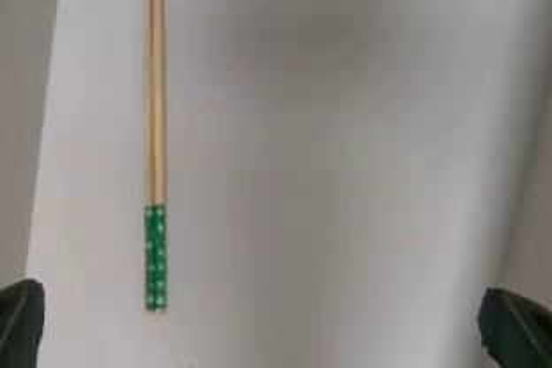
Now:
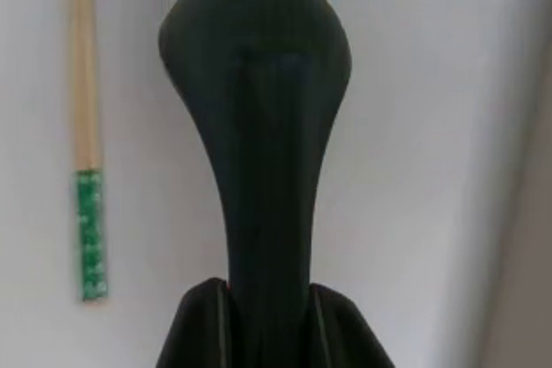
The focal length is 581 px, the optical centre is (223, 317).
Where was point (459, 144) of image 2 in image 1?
[458, 190]
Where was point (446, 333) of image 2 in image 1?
[445, 349]
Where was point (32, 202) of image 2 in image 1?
[111, 231]
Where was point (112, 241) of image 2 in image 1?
[170, 262]
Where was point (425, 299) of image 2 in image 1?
[428, 319]
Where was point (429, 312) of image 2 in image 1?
[430, 330]
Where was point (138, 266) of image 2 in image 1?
[191, 284]
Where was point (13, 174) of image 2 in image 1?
[97, 209]
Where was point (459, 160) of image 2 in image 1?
[458, 203]
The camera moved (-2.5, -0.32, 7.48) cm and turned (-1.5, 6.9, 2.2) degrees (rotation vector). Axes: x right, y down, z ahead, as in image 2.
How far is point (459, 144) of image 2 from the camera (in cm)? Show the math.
In image 1: (458, 190)
Lens distortion: small
With the camera's turn undone = (458, 190) rotated by (1.5, -6.9, -2.2) degrees = (376, 172)
Parallax in x = 376 - 459 = -83 px
Pixels from centre = 376 - 223 = 153 px
Depth = (focal length * move right - pixels from centre * move ahead) / parallax = (581 * (-2.5) - 153 * 7.48) / (-83) = (-1452.5 - 1144.44) / (-83) = -2596.94 / (-83) = 31.3 cm
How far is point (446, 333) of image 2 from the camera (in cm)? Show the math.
In image 1: (445, 349)
Lens distortion: small
With the camera's turn undone = (445, 349) rotated by (1.5, -6.9, -2.2) degrees = (369, 326)
Parallax in x = 369 - 446 = -77 px
Pixels from centre = 369 - 223 = 146 px
Depth = (focal length * move right - pixels from centre * move ahead) / parallax = (581 * (-2.5) - 146 * 7.48) / (-77) = (-1452.5 - 1092.08) / (-77) = -2544.58 / (-77) = 33.0 cm
